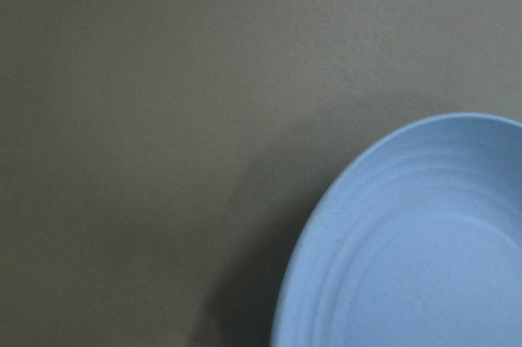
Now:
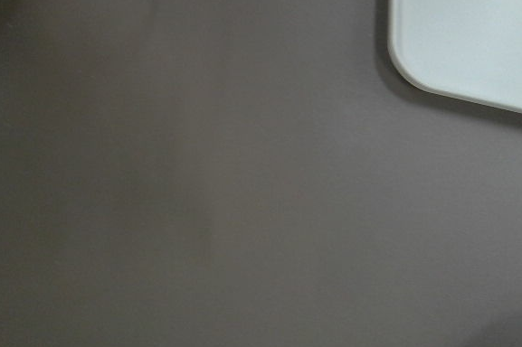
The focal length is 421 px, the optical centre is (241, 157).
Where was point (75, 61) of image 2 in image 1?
out of view
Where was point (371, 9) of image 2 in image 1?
out of view
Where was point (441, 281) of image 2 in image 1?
[275, 26]
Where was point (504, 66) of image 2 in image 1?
out of view
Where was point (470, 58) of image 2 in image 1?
out of view
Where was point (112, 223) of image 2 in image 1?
out of view
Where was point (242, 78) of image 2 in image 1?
out of view
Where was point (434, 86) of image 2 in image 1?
out of view
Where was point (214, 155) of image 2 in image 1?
out of view
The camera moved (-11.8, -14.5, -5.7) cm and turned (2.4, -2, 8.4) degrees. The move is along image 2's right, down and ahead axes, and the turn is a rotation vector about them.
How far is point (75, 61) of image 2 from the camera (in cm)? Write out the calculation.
Match in image 1: out of view, so can't triangulate
Depth by eye ≈ 27.9 cm
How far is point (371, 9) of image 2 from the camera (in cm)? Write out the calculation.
Match in image 1: out of view, so can't triangulate
Depth by eye ≈ 33.2 cm
